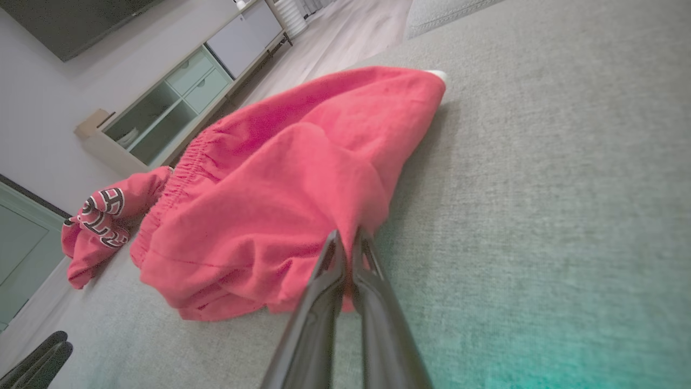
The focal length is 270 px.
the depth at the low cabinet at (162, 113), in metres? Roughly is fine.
approximately 1.76 m
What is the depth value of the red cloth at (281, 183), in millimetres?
approximately 114 mm
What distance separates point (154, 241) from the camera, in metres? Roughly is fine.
approximately 0.12 m
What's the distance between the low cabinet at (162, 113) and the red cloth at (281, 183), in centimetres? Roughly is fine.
approximately 215 cm
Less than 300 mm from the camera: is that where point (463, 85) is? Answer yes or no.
yes
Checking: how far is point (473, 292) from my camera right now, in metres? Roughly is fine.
approximately 0.09 m
